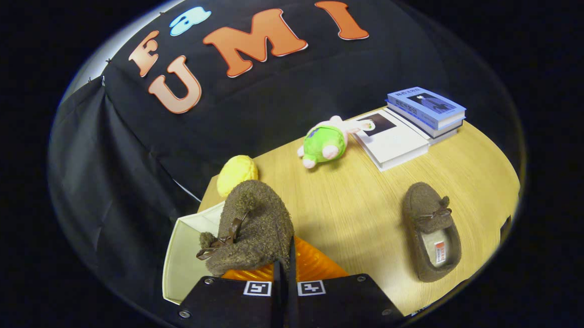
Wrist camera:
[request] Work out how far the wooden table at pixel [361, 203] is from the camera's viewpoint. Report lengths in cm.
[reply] I'd say 32.2 cm.
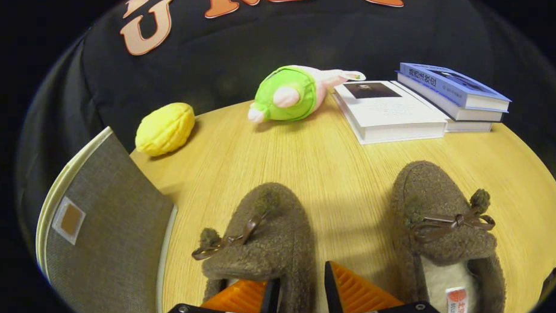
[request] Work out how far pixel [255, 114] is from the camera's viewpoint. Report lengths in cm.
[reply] I'd say 34.0 cm.
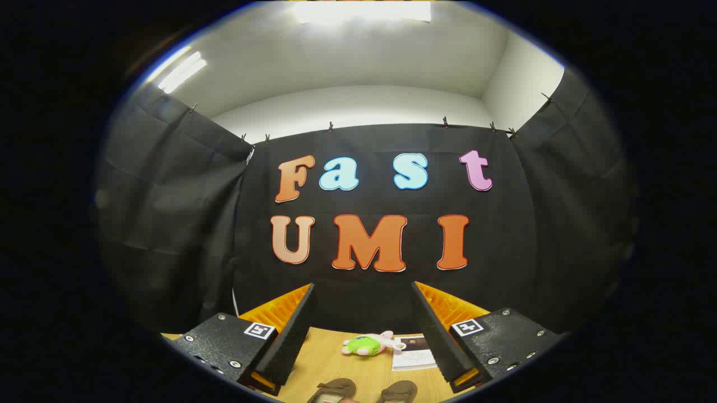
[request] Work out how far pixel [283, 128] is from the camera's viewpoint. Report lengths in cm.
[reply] I'd say 166.8 cm.
